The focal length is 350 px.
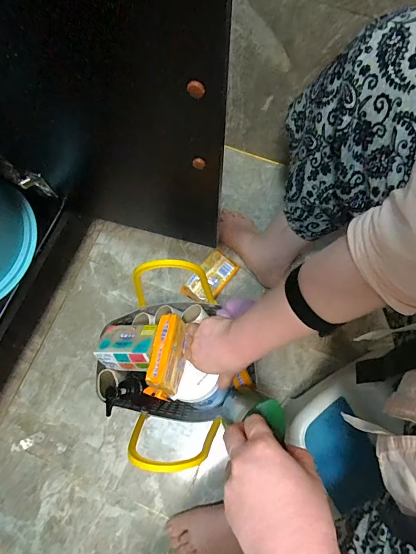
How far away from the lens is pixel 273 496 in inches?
10.05

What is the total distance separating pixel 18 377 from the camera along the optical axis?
73.1 centimetres

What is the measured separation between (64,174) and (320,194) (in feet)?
1.247

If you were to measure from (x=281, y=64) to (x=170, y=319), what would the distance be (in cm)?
48.3

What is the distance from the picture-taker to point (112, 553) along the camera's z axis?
25.35 inches

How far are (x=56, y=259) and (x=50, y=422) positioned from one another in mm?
341

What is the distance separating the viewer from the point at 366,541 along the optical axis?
0.363 m

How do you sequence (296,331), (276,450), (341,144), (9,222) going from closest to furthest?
(276,450) < (296,331) < (341,144) < (9,222)

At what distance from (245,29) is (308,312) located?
493mm

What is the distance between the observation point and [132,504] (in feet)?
2.199

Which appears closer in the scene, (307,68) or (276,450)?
(276,450)

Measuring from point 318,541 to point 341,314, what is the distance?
19.2 centimetres

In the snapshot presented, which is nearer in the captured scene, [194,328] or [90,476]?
[194,328]

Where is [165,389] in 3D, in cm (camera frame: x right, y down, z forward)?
(-6.3, 16.7, 52.3)

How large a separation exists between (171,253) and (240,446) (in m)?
0.561

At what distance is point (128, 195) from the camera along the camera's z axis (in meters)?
0.548

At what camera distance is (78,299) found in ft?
2.545

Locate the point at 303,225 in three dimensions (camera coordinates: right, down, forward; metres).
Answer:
(0.160, -0.087, 0.596)

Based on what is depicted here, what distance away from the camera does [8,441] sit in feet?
2.291

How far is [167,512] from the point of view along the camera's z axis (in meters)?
0.670

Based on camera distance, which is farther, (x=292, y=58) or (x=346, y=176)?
(x=292, y=58)

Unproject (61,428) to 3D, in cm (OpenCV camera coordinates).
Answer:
(-29.3, 30.2, 70.8)

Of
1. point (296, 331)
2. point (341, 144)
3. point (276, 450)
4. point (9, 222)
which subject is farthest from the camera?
point (9, 222)
